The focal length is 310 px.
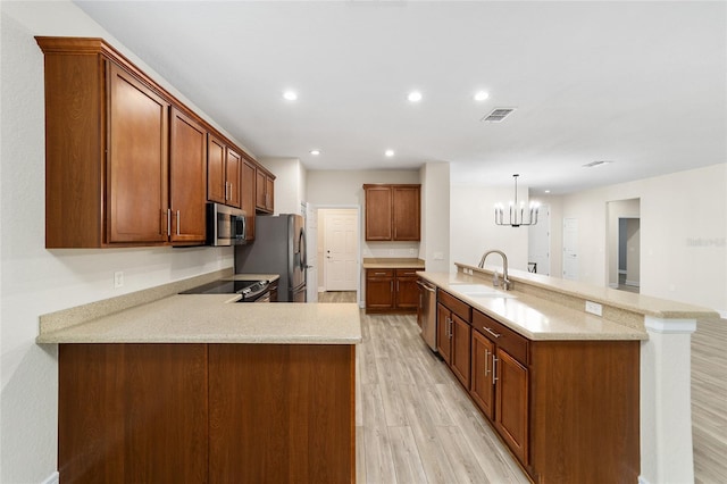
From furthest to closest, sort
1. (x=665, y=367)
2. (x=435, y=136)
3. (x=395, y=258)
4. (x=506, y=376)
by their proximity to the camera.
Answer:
1. (x=395, y=258)
2. (x=435, y=136)
3. (x=506, y=376)
4. (x=665, y=367)

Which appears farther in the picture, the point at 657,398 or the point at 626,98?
the point at 626,98

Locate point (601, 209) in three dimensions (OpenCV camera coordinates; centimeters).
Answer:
(623, -85, 823)

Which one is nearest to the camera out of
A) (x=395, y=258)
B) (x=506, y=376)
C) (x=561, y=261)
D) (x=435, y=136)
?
(x=506, y=376)

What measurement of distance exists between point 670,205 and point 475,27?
282 inches

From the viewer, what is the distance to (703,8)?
1.81 metres

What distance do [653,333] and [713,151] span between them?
5301mm

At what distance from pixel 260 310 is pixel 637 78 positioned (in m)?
3.49

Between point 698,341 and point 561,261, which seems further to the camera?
point 561,261

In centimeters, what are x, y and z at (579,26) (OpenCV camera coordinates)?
(134, -134, 195)

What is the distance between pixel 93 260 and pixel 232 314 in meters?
0.89

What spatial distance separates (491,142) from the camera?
14.4ft

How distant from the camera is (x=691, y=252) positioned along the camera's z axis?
601 centimetres

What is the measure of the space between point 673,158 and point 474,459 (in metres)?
6.17

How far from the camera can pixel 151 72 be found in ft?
8.43

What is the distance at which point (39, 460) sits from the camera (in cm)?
156

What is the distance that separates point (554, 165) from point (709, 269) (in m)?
3.33

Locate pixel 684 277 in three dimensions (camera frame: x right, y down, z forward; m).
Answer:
(6.25, 0.70, 6.13)

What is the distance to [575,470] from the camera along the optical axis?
169 cm

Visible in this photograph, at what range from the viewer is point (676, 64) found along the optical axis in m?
2.38

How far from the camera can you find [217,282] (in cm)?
355

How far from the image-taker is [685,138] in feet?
13.7

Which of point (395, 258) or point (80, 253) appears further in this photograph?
point (395, 258)
